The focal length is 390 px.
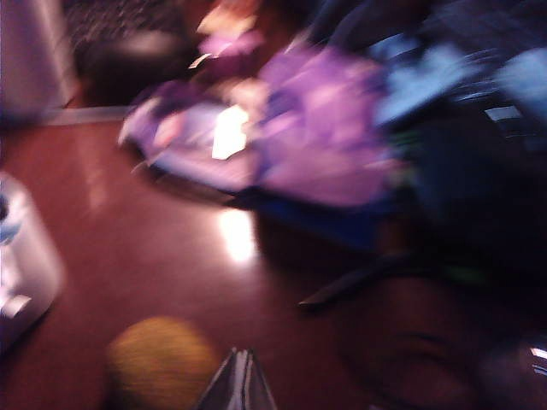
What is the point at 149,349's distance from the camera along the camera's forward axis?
0.21 metres

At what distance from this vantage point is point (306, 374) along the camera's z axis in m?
0.27

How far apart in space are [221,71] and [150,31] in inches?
3.29

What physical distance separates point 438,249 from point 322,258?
4.12 inches

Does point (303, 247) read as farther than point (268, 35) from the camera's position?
No

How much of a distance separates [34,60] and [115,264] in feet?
0.60

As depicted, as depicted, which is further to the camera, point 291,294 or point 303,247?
point 303,247

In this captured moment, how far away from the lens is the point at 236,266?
0.31m

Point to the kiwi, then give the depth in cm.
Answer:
(162, 362), 20.9 cm

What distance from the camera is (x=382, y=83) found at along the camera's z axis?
1.461 ft

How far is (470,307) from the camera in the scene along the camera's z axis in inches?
13.08

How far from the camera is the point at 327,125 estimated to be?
29.2cm

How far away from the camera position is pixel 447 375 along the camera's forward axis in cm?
29.1

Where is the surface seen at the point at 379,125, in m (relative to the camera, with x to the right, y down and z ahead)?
(0.087, -0.068, 0.337)

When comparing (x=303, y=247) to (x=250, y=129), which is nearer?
(x=303, y=247)

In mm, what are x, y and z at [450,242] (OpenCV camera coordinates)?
(149, 33, 337)

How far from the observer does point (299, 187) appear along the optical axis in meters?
0.31

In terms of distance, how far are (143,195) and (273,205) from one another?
0.368 feet
